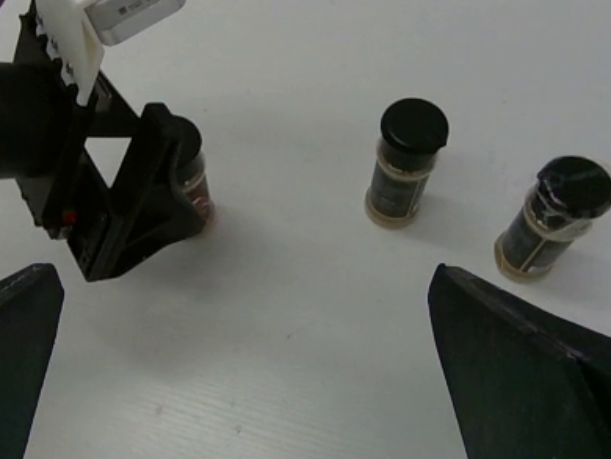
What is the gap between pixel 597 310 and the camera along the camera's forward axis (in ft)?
1.441

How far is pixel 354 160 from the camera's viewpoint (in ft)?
1.595

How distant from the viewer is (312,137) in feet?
1.623

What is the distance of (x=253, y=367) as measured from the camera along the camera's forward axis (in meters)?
0.413

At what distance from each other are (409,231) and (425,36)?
19.2 centimetres

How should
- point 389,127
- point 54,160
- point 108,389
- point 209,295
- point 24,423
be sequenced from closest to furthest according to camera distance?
point 24,423, point 54,160, point 389,127, point 108,389, point 209,295

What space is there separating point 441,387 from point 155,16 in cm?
29.3

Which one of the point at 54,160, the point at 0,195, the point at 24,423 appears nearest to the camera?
the point at 24,423

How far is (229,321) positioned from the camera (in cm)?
42.5

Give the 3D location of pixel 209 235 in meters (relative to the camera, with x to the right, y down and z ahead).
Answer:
(-0.072, 0.004, 0.453)

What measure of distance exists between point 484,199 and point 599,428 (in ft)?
1.335

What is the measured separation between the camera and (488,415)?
118 millimetres

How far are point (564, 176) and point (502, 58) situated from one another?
21.0 cm

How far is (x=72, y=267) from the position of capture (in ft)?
1.438

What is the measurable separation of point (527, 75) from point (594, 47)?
70 mm

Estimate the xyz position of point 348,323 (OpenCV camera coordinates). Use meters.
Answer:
(0.028, 0.063, 0.428)

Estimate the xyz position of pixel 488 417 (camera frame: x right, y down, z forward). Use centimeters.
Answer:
(3.3, 3.4, 11.8)

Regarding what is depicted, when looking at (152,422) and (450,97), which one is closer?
(152,422)

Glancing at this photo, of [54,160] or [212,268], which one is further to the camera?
[212,268]

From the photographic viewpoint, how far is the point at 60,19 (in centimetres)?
24.0

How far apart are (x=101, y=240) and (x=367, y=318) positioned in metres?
0.202

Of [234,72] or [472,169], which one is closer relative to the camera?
[472,169]

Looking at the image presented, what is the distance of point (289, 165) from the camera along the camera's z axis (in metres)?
0.482
